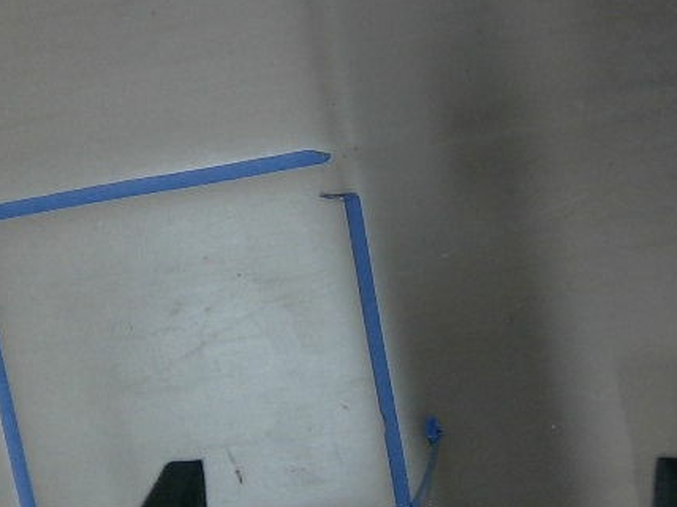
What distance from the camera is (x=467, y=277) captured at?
0.460 meters

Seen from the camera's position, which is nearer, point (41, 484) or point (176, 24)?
point (176, 24)

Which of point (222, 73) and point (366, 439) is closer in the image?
point (222, 73)

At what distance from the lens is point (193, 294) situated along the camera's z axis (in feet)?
1.543

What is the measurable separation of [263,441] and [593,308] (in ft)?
0.747

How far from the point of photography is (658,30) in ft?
1.409

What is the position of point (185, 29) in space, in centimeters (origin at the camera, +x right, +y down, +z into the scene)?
(-9.3, -13.7, 44.4)

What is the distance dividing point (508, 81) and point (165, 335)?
0.267 meters

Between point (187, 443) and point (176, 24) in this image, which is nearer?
point (176, 24)

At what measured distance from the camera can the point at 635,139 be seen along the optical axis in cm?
44.1

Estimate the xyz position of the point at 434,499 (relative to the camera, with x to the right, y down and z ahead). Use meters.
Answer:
(0.062, 0.160, 0.484)

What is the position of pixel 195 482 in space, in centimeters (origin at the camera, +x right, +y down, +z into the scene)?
(-2.6, 4.2, 13.8)

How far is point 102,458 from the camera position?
1.610 feet

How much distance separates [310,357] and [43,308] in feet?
0.562

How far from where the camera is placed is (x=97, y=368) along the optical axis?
1.579 ft

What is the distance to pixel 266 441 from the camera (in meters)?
0.483

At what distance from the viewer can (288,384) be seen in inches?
18.76

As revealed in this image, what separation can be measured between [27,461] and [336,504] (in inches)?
7.92

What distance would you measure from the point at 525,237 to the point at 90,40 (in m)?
0.293

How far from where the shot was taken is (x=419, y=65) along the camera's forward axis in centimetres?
44.0

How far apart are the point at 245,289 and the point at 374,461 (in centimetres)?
13.9
